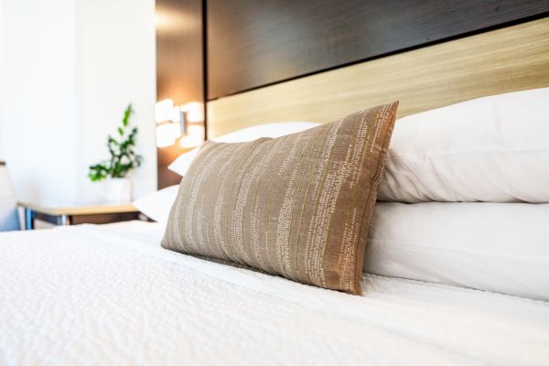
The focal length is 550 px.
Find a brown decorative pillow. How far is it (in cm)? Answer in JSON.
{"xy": [286, 201], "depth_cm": 118.1}
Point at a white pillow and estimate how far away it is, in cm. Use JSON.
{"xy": [241, 138], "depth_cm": 170.8}
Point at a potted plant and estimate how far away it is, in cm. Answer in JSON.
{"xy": [119, 162], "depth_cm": 266.6}
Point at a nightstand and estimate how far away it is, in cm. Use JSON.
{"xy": [78, 213], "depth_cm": 218.5}
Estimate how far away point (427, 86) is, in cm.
150.4
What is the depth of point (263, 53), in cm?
193.1
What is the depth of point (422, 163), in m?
1.235
